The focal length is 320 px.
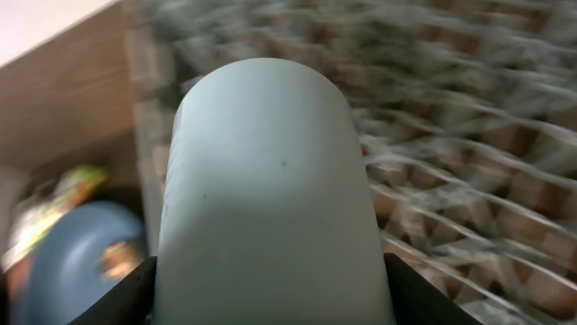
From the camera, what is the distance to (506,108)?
0.294 metres

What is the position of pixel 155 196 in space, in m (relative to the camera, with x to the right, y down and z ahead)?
(-0.124, 0.032, 0.297)

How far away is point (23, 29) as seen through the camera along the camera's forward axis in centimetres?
52.3

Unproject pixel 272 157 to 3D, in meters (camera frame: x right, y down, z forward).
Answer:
(-0.004, -0.001, 0.079)

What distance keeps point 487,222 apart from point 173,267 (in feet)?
0.942

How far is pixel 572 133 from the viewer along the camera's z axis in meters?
0.273

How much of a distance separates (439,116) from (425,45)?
76mm

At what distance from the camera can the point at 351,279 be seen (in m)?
0.073

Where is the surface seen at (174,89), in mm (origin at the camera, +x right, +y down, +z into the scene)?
(-139, -89, 391)

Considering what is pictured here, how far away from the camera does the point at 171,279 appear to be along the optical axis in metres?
0.072

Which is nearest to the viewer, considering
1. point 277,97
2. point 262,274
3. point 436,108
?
point 262,274

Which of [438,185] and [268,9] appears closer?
[438,185]

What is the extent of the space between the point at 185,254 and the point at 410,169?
27.6 centimetres

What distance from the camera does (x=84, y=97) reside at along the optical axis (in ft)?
1.613

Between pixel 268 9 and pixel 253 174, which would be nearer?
pixel 253 174

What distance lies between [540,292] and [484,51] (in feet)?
0.702

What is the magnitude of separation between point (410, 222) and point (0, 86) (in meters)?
0.717

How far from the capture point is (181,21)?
0.418m

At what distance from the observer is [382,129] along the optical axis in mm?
326

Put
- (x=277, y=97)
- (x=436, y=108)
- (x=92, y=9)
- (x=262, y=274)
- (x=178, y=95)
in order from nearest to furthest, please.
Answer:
(x=262, y=274)
(x=277, y=97)
(x=436, y=108)
(x=178, y=95)
(x=92, y=9)

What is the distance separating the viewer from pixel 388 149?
1.047 ft

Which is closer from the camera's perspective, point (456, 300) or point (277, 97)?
point (456, 300)

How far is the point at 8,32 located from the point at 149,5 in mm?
330
